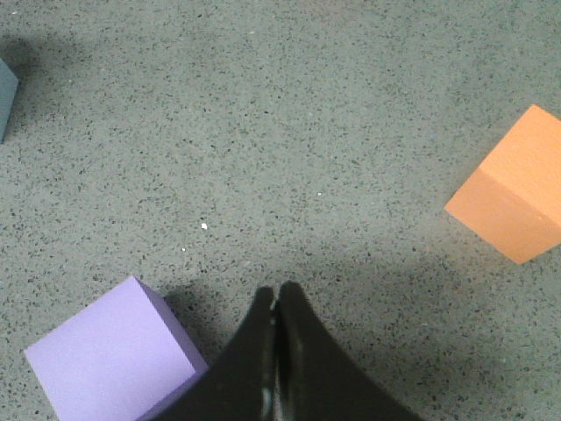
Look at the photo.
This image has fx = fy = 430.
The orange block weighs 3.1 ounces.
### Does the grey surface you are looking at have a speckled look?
Yes, the grey surface is covered in small specks.

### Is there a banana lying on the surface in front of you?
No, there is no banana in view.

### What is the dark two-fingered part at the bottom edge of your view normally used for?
It is a gripper, normally used for grasping and holding objects.

### Work out how far the point at (292, 120) is from the camera's viewpoint. Measure in cm.
The point at (292, 120) sits about 33.2 cm away.

### is the light purple cube at (110, 355) closer than 50 cm to the camera
Write 1 for yes and 0 for no.
1

### Judge whether the point at (388, 228) lies more than 60 cm away from the camera. Write 1 for yes and 0 for no.
0

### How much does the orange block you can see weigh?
The orange block weighs 3.1 ounces.

